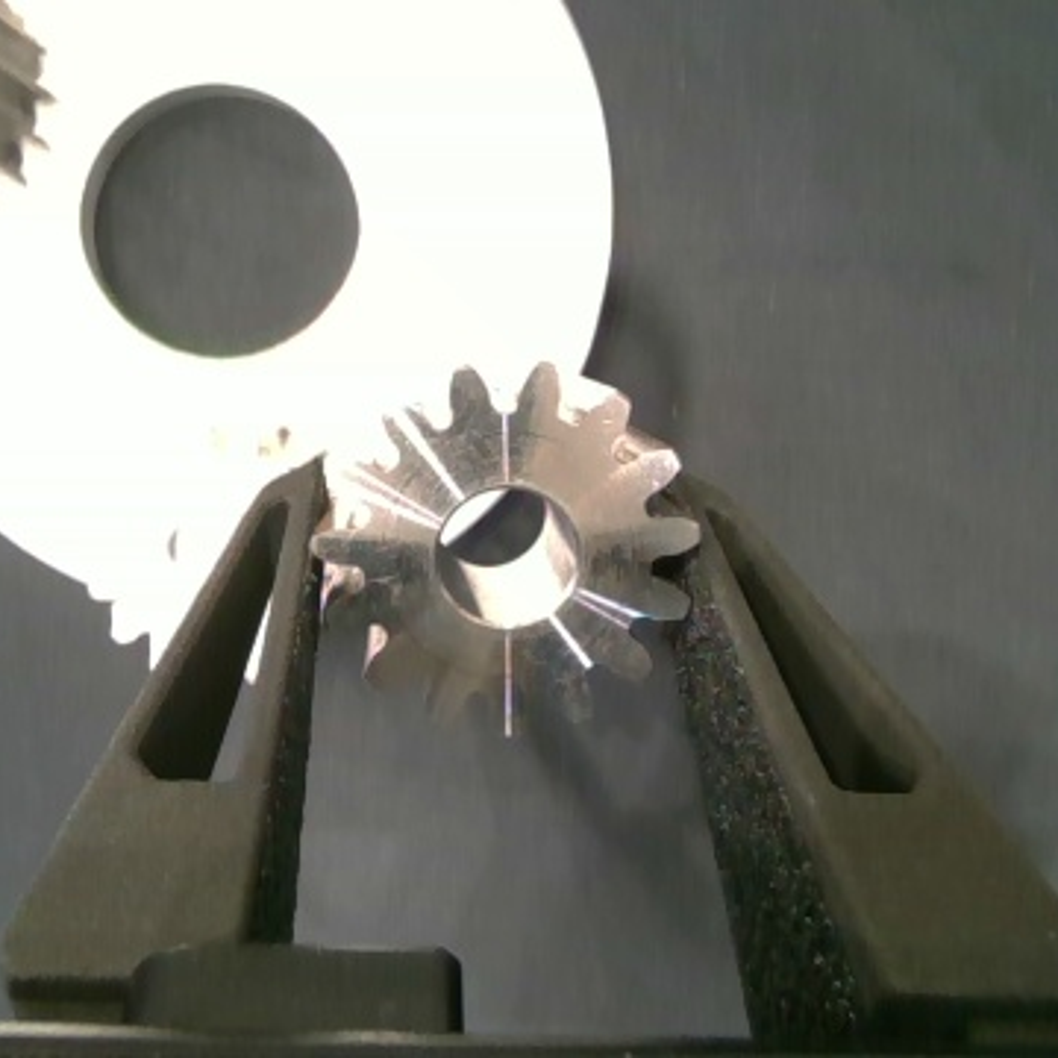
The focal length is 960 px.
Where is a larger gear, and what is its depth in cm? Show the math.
Pixel: (498, 627)
Endpoints: (358, 613), (670, 477)
Apparent size = √((670 − 358)² + (613 − 477)²) = 340 px
Actual size ≈ 3.7 cm
Distance = focal length × actual size / apparent size = 960 × 3.7 / 340 = 10.4 cm
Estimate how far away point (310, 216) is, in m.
0.172
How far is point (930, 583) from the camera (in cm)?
18.4
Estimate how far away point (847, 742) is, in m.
0.086
